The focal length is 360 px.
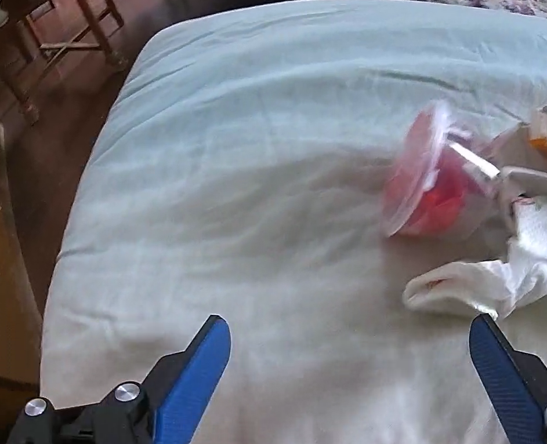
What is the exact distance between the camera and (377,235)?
0.14m

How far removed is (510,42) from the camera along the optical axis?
17.8cm

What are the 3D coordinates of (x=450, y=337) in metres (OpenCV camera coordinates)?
(0.065, 0.044, 0.118)

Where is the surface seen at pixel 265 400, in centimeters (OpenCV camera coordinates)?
(-0.5, 6.5, 12.1)

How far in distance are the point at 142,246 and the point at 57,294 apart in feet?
0.20

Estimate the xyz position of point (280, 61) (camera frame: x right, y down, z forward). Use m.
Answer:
(0.001, -0.094, 0.195)

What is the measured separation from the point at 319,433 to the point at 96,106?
1209 millimetres

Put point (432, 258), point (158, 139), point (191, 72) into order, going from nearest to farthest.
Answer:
point (432, 258) < point (158, 139) < point (191, 72)

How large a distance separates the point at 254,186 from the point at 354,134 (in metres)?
0.05

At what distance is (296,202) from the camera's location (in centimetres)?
15.5

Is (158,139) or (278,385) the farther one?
(158,139)

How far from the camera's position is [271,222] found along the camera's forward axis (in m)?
0.15

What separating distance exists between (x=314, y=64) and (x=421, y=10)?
0.10 metres

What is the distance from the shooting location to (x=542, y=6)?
1.598ft

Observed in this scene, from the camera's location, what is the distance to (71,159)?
0.96m

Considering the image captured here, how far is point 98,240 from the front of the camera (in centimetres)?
16.7

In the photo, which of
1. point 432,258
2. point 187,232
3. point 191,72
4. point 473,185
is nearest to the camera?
point 473,185

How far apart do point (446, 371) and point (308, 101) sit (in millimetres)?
143

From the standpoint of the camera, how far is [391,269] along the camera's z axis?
0.14 metres

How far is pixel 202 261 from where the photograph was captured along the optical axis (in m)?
0.15

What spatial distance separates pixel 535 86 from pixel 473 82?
44 millimetres

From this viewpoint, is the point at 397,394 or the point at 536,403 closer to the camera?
the point at 536,403
